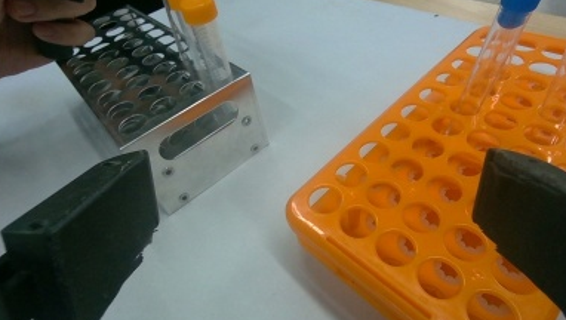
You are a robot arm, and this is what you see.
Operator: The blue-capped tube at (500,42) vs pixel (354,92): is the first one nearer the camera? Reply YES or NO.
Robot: YES
